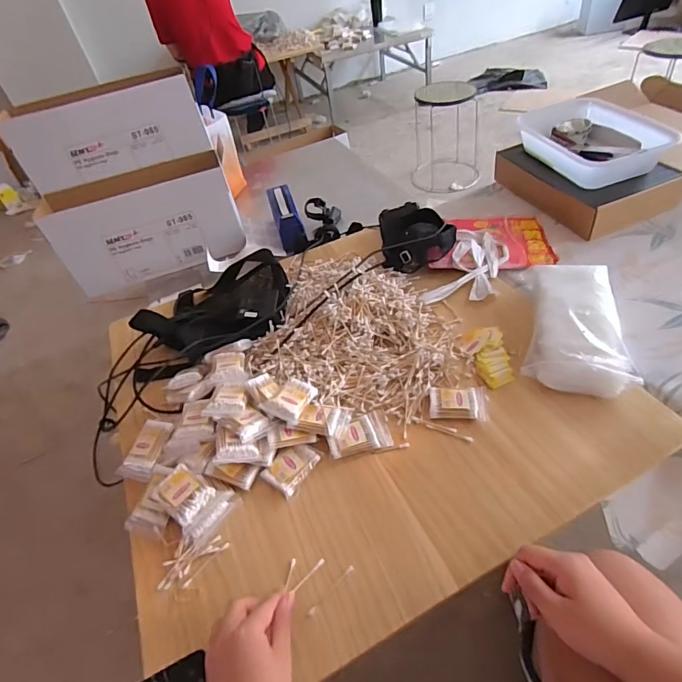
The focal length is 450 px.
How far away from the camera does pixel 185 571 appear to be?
61.8 cm

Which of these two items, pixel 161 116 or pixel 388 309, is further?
pixel 161 116

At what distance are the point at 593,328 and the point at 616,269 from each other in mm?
249

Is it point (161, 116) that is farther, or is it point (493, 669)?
point (161, 116)

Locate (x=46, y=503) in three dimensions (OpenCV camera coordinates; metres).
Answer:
(-0.842, 0.460, 1.358)

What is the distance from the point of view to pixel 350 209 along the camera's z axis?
4.310 ft

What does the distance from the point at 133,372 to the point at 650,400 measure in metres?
0.863

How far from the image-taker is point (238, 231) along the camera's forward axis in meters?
1.178

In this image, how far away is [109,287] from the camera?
1.179 meters

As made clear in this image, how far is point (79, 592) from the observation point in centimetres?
119.8

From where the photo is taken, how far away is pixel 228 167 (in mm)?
1377

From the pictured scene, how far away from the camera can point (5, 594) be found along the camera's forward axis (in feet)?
4.072

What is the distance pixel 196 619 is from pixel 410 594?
0.261 meters

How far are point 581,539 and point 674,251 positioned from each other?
0.604m

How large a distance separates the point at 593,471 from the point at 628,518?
316 mm

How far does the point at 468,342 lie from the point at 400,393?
16.3 centimetres

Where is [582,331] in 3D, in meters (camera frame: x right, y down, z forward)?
(0.396, -0.017, 0.726)

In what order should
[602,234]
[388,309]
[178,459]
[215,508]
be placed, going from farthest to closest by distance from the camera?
[602,234], [388,309], [178,459], [215,508]

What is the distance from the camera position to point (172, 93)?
1.034 meters

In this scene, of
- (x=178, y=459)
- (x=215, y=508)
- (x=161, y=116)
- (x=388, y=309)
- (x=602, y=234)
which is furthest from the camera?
(x=161, y=116)

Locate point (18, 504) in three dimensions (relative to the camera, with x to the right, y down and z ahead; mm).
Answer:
(-930, 468, 1374)

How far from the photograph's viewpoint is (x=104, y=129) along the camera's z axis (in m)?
1.048
